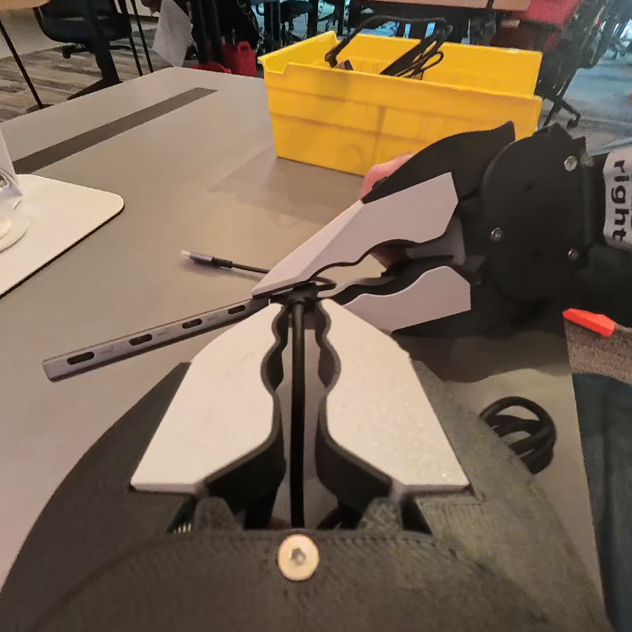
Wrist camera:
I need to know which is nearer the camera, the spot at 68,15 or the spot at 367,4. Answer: the spot at 367,4
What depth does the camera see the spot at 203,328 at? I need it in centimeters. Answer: 13.9 centimetres
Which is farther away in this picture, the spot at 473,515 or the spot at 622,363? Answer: the spot at 622,363
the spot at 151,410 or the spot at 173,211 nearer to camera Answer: the spot at 151,410
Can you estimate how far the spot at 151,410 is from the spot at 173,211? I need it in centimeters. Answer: 31.4 centimetres
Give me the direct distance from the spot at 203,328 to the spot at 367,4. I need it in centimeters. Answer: 192.7 centimetres
